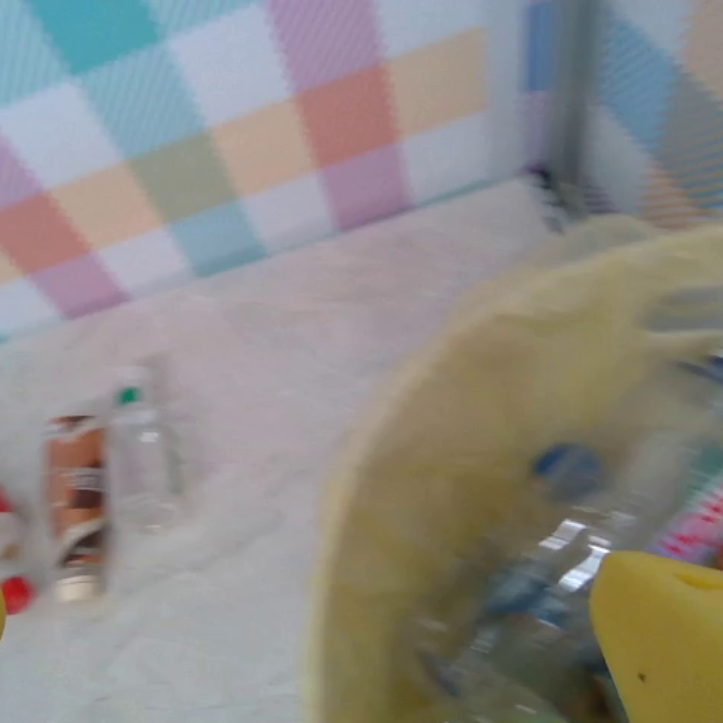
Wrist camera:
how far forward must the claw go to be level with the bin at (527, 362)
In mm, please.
135 millimetres from the fingertips.
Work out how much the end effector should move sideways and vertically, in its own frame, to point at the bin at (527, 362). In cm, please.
Move 9.0 centimetres right and 2.7 centimetres down.
